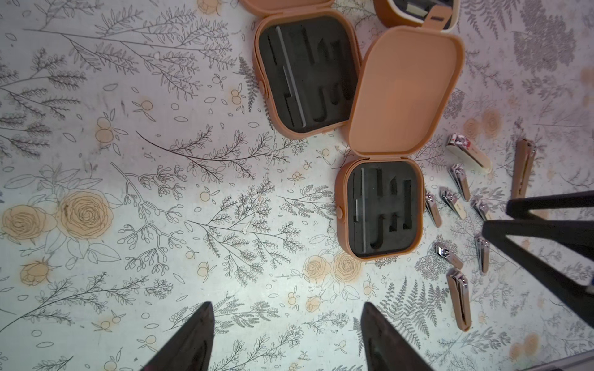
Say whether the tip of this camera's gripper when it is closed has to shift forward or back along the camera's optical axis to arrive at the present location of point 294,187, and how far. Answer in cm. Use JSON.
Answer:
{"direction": "forward", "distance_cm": 12.3}

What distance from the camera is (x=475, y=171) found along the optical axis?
0.938 feet

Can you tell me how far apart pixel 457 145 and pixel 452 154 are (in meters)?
0.01

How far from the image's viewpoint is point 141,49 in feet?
0.58

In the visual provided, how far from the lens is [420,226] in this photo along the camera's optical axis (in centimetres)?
24.6

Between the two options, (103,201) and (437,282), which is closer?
(103,201)

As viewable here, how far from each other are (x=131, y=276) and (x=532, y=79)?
565 mm

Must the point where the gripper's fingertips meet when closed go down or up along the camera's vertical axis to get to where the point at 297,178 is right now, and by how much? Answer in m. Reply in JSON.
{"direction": "up", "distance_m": 0.064}

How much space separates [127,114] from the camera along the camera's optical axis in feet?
0.58

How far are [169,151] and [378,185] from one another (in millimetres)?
215

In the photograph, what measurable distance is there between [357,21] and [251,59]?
0.13 metres

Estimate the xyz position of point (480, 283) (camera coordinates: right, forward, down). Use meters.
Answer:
(0.277, 0.301, 0.124)

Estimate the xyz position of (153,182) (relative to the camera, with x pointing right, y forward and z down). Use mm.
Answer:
(-120, 183, -8)

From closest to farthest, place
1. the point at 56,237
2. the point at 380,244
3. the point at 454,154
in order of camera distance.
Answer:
the point at 56,237 < the point at 380,244 < the point at 454,154

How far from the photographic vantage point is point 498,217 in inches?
11.88

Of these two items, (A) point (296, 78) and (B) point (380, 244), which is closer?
(A) point (296, 78)

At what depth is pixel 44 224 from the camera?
16.5cm

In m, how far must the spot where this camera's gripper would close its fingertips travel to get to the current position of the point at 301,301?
0.15

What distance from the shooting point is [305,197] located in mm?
222

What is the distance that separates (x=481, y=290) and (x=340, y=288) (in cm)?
23.2

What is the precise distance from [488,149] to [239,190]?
344 mm

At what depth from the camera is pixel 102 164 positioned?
0.17m

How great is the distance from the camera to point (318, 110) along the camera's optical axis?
20.8 centimetres

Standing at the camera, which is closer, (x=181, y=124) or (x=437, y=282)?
(x=181, y=124)

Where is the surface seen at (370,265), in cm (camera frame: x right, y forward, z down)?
(9.7, 24.9, 8.2)

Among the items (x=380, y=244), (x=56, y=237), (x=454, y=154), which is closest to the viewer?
(x=56, y=237)

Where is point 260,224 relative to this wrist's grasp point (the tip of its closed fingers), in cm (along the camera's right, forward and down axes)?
(-2.9, 11.6, -1.9)
